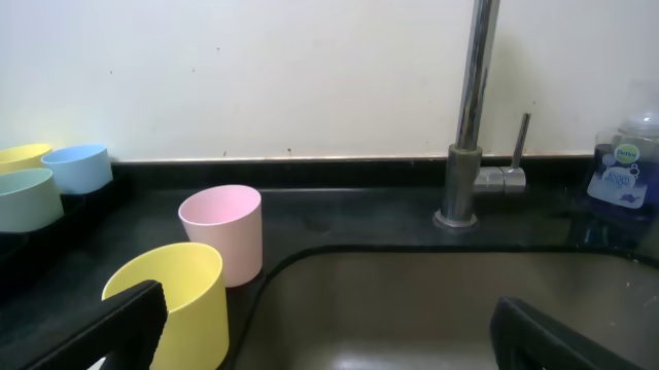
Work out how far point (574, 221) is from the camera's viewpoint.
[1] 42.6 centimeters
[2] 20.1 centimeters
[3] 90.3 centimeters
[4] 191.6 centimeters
[1] 42.6 centimeters
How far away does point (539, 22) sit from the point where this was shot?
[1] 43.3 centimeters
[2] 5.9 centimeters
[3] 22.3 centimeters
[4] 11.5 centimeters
[1] 43.3 centimeters
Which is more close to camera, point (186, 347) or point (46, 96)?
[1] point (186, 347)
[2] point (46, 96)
[1] point (186, 347)
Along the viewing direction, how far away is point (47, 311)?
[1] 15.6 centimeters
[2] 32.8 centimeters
[2] 32.8 centimeters
